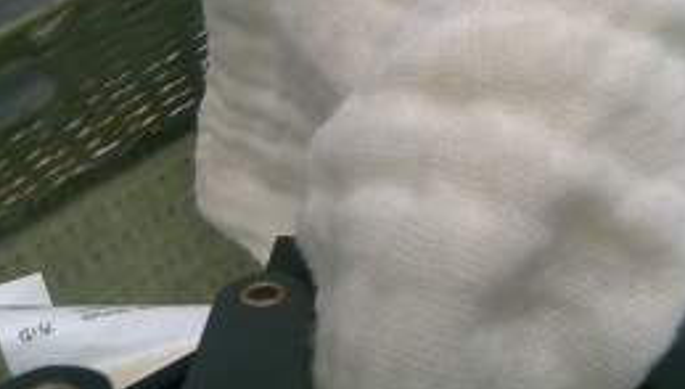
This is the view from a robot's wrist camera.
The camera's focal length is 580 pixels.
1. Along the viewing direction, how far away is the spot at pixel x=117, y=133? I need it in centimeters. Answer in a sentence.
From the lens, the spot at pixel x=117, y=133 is about 36.0cm away.
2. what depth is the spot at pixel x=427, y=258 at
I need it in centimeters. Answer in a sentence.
The spot at pixel x=427, y=258 has a depth from the camera of 6.0cm.
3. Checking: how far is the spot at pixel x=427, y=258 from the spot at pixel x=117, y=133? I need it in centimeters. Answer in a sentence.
Measured in 3D, the distance from the spot at pixel x=427, y=258 to the spot at pixel x=117, y=133 is 33.6cm.
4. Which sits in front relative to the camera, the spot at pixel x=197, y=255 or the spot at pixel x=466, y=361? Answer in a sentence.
Looking at the spot at pixel x=197, y=255 and the spot at pixel x=466, y=361, what sits nearer the lens is the spot at pixel x=466, y=361.
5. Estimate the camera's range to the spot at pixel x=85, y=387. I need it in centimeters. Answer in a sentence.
Along the camera's viewing axis, the spot at pixel x=85, y=387 is 6.6cm out.
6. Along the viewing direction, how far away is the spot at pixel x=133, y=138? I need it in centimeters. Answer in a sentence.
The spot at pixel x=133, y=138 appears at a camera distance of 37.2cm.
